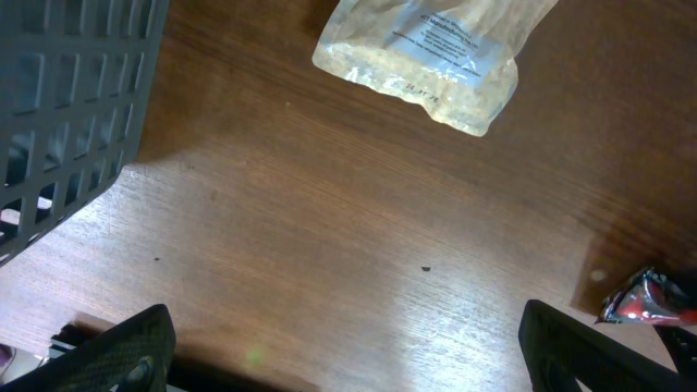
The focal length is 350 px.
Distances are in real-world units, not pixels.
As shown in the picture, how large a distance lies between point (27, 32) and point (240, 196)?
192 millimetres

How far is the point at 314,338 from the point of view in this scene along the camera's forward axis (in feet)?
1.216

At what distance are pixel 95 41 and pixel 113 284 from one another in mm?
267

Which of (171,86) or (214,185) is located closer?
(171,86)

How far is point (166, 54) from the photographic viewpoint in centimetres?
27.9

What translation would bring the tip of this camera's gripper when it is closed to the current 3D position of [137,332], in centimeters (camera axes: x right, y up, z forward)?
(-4.7, 0.3, -1.6)

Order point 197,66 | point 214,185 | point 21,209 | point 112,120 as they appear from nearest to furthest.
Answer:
point 21,209
point 112,120
point 197,66
point 214,185

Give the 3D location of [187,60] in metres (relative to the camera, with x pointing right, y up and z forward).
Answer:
(-0.130, 0.109, 0.280)

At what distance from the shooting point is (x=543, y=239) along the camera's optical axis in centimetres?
32.1

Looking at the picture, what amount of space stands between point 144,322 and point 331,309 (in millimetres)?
289

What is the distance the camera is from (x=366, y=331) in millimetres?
365

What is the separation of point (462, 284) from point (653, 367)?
291mm

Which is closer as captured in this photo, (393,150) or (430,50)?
(430,50)

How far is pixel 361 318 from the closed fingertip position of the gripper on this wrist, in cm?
27.9

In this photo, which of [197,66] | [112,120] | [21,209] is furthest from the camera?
[197,66]

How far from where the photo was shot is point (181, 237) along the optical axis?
33.5 centimetres

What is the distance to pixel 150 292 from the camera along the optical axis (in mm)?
359

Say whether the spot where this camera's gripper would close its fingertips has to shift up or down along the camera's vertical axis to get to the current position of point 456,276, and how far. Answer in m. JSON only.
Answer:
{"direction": "down", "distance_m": 0.042}

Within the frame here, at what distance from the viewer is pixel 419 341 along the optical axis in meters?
0.367

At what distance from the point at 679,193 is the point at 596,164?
79 millimetres

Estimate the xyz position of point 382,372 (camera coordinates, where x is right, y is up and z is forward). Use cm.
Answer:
(3.5, -19.2, 38.4)

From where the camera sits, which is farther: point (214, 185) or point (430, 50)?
point (214, 185)

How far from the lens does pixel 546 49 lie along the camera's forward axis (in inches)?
10.53

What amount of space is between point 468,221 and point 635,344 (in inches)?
9.00

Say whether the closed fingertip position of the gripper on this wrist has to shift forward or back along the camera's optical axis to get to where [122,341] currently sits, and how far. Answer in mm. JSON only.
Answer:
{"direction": "back", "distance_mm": 21}

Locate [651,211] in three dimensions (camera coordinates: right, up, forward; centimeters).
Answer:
(26.5, -1.3, 30.8)

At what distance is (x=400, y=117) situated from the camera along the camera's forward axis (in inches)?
11.39
